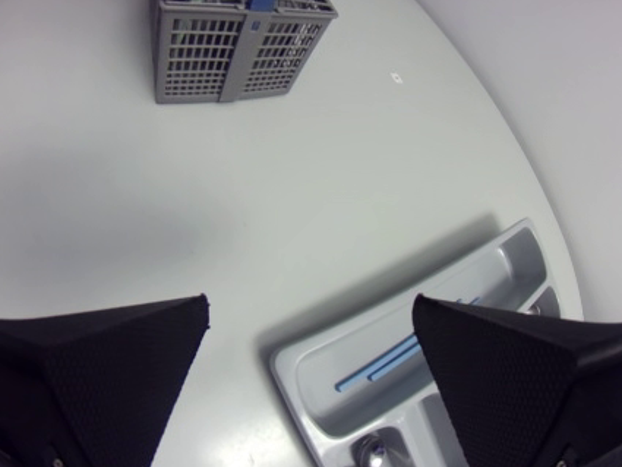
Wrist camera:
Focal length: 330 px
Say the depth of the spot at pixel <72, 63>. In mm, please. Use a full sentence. The spot at pixel <72, 63> has a depth from the camera of 251 mm.
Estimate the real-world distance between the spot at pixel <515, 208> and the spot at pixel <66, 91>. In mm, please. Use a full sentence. The 3D distance between the spot at pixel <515, 208> and the spot at pixel <66, 91> comes to 618 mm.
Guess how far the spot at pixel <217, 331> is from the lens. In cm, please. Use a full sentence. The z-distance from the camera to the spot at pixel <217, 331> is 24.0 cm.
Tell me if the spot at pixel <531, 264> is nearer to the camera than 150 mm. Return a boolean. false
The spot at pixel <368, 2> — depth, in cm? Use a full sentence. The estimated depth of the spot at pixel <368, 2> from the camera is 50.3 cm.
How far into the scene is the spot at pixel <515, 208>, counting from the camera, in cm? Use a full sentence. The spot at pixel <515, 208> is at a depth of 45.7 cm.
